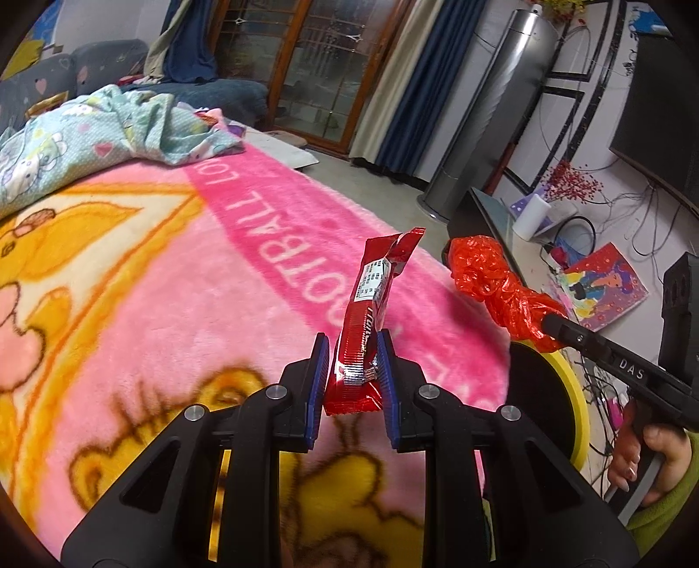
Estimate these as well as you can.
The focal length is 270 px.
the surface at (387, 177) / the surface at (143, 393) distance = 2.24 m.
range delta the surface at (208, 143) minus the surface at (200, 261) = 0.13 m.
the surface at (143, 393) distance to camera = 0.12 m.
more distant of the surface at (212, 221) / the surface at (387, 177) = The surface at (387, 177).
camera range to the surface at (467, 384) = 0.20 m.
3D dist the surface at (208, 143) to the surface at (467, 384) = 0.46 m.
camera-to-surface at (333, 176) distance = 1.82 m.
